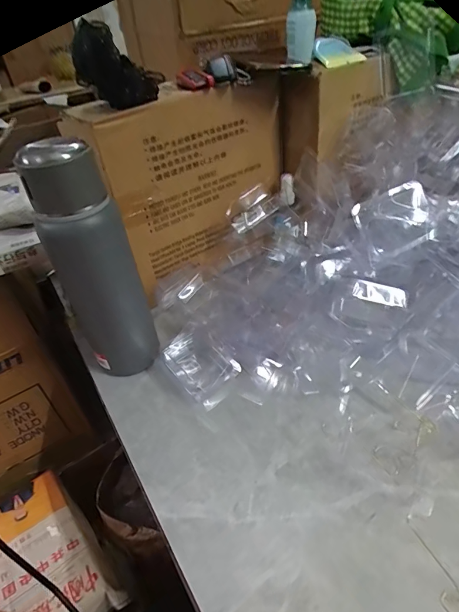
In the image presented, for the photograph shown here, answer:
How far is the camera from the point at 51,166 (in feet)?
1.116

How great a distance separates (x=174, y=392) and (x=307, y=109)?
0.421 m

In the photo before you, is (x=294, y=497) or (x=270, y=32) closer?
(x=294, y=497)

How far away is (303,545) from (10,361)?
0.502 metres

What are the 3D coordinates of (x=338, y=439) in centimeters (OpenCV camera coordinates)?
(11.2, 13.6, 38.4)

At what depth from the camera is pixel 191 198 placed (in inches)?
21.26

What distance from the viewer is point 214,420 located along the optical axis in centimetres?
42.1

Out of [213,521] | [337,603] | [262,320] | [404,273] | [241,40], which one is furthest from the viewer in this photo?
[241,40]

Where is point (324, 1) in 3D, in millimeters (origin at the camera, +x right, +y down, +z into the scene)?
(141, -454, 558)

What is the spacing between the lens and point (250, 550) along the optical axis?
12.65 inches

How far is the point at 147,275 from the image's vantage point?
22.23 inches

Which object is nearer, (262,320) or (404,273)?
(404,273)

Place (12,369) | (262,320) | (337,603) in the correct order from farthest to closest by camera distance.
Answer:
(12,369) → (262,320) → (337,603)

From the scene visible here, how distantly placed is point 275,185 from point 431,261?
0.281m

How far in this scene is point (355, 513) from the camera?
1.088ft

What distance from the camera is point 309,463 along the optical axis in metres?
0.370

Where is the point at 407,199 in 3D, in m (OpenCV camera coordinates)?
(0.221, -0.133, 0.466)

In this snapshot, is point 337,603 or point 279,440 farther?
point 279,440

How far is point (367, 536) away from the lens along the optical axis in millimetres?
316

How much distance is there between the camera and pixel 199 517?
1.132ft

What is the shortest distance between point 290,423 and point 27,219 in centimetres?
41.3

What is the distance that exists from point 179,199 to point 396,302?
0.314 metres

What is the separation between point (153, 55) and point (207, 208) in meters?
0.634
